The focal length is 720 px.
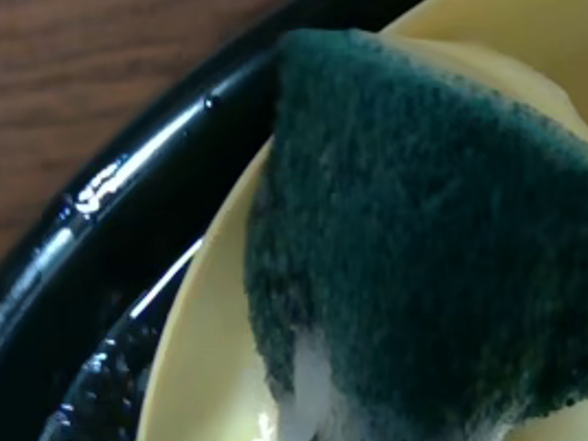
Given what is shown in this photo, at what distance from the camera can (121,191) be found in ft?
0.39

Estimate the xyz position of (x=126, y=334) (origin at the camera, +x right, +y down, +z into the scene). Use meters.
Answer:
(-0.028, 0.019, 0.125)

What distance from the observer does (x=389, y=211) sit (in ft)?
0.27

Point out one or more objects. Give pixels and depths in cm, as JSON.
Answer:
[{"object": "green sponge", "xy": [483, 255], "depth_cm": 7.9}]

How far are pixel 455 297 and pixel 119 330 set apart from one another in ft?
0.22

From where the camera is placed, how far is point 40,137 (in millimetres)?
138

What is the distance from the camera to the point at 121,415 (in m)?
0.13

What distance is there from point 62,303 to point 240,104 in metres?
0.05

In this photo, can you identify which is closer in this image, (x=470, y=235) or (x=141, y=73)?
(x=470, y=235)

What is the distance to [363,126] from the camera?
8.3 centimetres

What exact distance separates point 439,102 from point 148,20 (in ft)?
0.23

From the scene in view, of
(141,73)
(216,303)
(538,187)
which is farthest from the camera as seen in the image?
(141,73)

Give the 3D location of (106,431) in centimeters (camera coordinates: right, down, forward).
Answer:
(-3.1, 3.6, 12.8)

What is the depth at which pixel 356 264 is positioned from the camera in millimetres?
83

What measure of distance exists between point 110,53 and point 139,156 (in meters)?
0.03

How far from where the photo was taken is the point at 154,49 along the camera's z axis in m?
0.13

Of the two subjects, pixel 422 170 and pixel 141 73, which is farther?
pixel 141 73

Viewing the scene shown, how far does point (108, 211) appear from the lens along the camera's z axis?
0.12 metres
